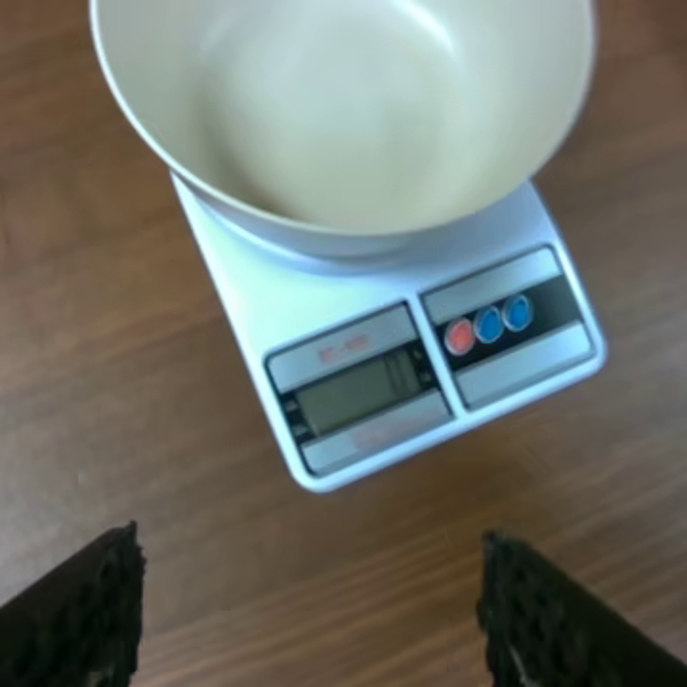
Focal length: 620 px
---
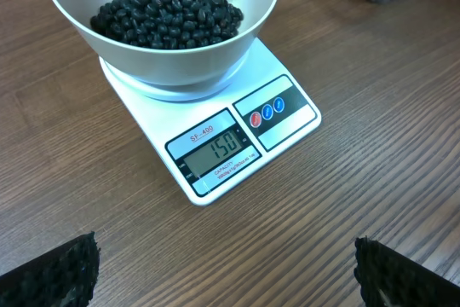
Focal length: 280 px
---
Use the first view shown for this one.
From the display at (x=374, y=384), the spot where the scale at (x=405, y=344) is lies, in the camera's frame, 1.3 cm right, 1.7 cm up and 0.3 cm forward.
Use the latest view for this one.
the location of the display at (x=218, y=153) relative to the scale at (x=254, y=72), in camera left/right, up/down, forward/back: 3.3 cm left, 8.0 cm down and 3.1 cm back
